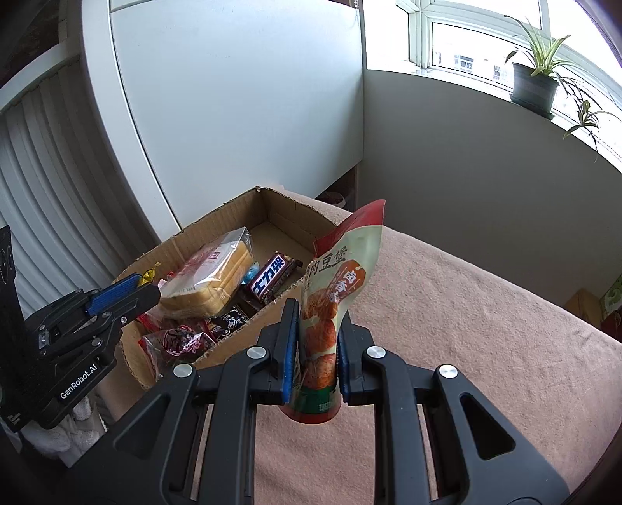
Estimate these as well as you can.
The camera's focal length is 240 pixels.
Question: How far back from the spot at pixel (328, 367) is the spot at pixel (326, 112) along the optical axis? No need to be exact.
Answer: 444 millimeters

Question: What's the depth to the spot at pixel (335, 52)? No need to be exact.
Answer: 444 millimeters

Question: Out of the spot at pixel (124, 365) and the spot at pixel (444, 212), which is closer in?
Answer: the spot at pixel (124, 365)

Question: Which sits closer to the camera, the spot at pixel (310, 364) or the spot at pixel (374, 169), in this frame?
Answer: the spot at pixel (310, 364)

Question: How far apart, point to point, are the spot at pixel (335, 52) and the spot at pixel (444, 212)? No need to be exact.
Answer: 577 millimeters

